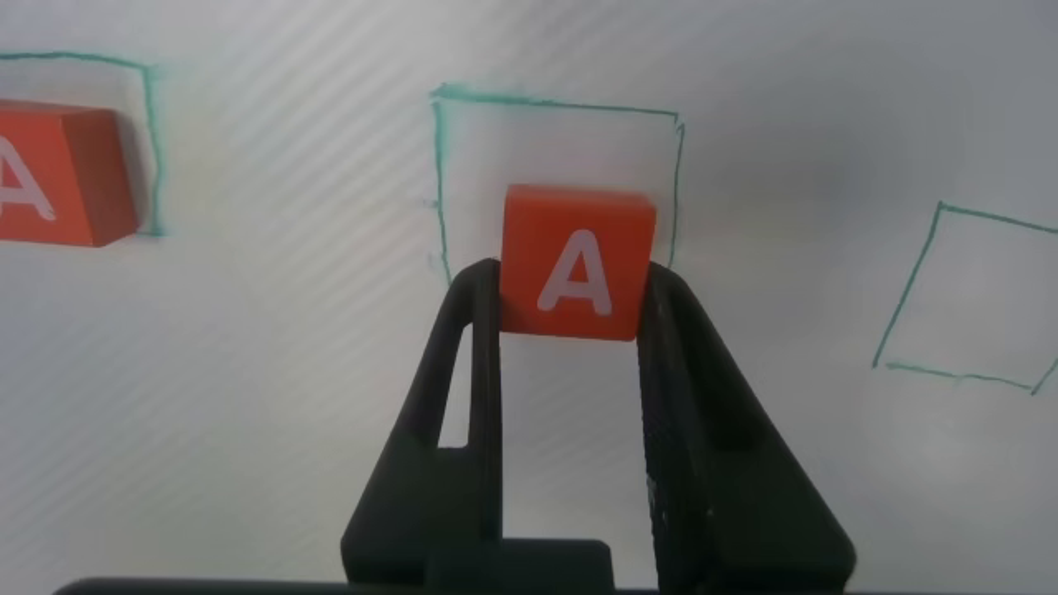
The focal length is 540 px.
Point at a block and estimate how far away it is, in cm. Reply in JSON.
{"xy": [579, 230], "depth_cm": 10.5}
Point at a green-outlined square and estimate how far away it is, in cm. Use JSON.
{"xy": [946, 209], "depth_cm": 12.9}
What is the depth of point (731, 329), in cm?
14.3
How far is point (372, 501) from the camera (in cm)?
7.0
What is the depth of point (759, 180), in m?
0.127
